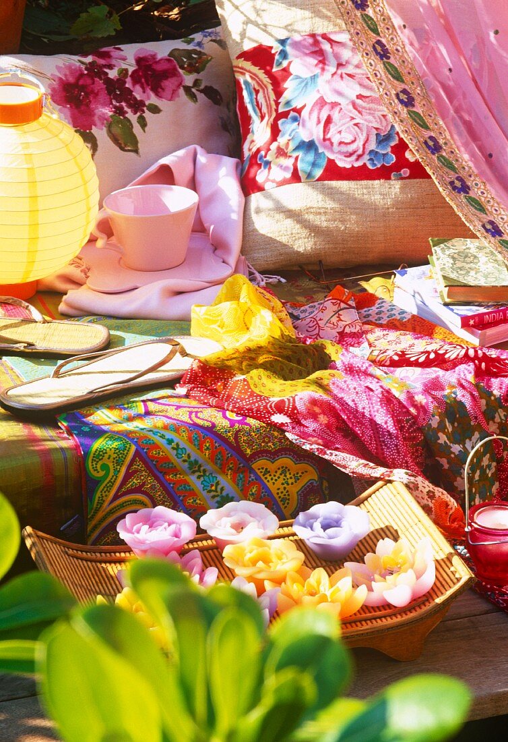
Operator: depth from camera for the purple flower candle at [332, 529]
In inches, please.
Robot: 46.8 inches
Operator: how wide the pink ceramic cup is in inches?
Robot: 4.4 inches
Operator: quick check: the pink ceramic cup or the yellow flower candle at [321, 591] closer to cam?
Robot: the yellow flower candle
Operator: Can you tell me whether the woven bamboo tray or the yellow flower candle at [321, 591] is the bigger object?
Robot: the woven bamboo tray
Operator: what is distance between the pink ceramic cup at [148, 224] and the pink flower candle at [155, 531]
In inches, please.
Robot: 23.2 inches
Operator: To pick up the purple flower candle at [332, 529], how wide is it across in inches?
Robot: 2.7 inches
